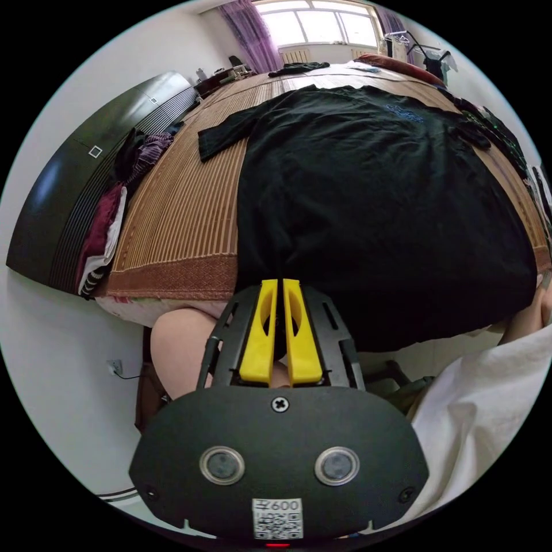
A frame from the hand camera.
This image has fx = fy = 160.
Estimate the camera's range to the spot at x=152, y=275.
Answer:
0.257 meters
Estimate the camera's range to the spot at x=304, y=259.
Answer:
0.189 meters
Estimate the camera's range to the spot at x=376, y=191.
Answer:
0.181 meters
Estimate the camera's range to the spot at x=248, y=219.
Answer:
0.222 meters
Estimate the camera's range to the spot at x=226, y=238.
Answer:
0.233 meters
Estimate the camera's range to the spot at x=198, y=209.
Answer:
0.272 meters
